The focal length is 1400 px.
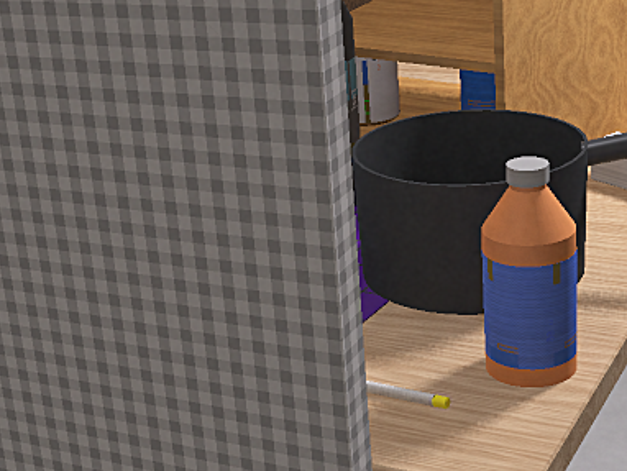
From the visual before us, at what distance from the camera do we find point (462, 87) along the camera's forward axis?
1.562m

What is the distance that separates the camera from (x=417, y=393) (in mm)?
1031

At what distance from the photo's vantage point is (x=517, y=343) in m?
1.033

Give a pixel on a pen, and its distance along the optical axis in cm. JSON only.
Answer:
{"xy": [407, 394], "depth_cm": 103.3}

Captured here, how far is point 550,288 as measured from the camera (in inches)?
39.95

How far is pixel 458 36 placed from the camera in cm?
142.5

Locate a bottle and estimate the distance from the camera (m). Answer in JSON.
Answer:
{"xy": [529, 281], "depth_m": 1.011}

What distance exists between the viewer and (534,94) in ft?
4.510

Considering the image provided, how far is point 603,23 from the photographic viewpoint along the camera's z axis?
146.3 cm
